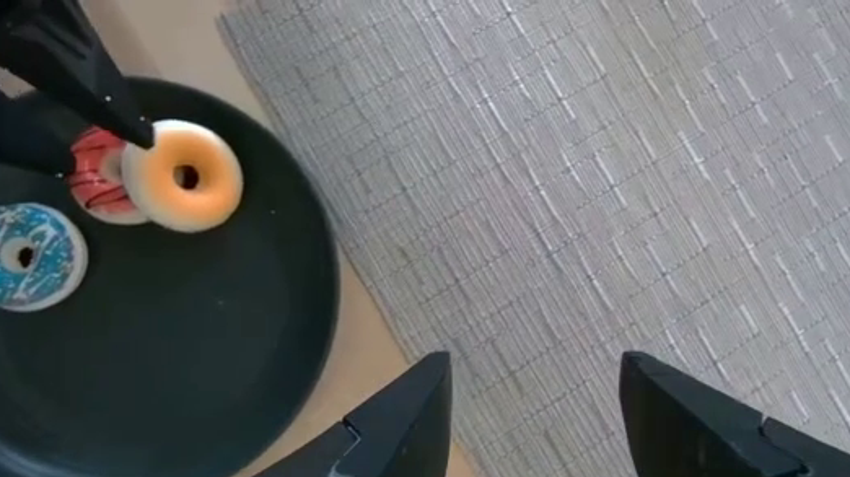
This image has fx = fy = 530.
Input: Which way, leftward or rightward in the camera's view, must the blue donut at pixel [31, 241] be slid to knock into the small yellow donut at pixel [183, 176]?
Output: Rightward
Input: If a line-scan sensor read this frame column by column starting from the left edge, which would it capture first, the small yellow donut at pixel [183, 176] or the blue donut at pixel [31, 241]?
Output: The blue donut
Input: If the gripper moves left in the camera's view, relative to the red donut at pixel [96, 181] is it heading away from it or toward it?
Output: Toward it
